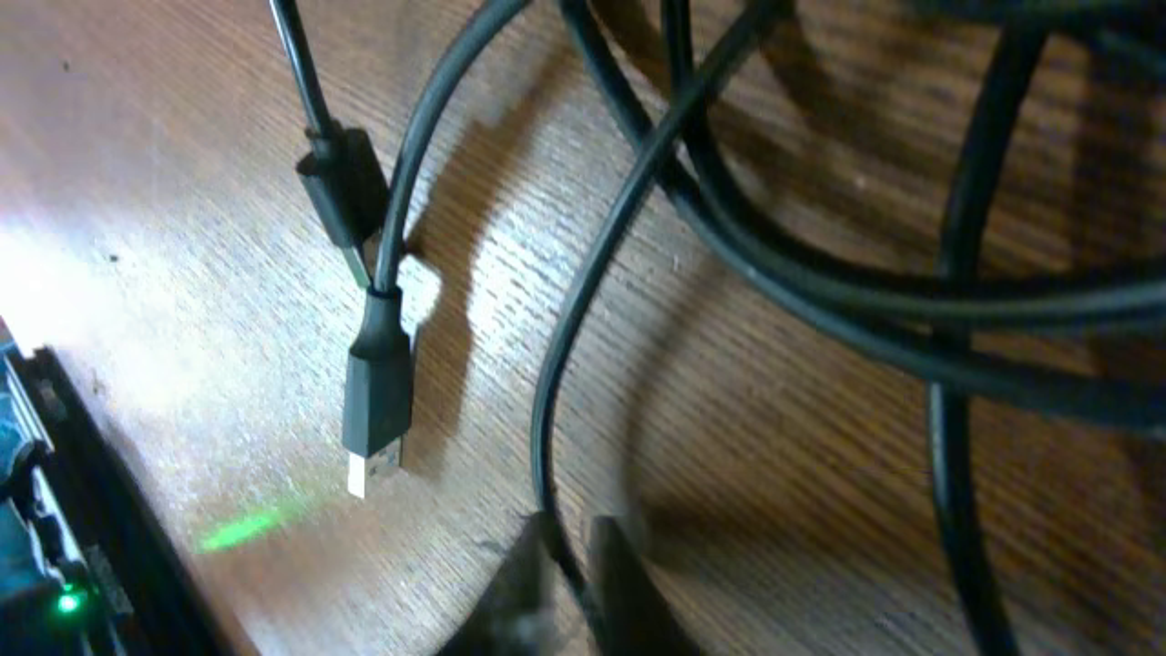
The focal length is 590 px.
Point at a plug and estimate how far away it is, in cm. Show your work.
Position in the image: (378, 383)
Opposite edges: (344, 390), (411, 394)
Apparent span = √((411 - 344)² + (394 - 390)²) = 67 px
Physical span ≈ 1.4 cm
Distance = focal length × physical span / apparent span = 590 × 1.4 / 67 = 12.3 cm
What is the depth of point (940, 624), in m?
0.072
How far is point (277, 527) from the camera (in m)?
0.195
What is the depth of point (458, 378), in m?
0.122
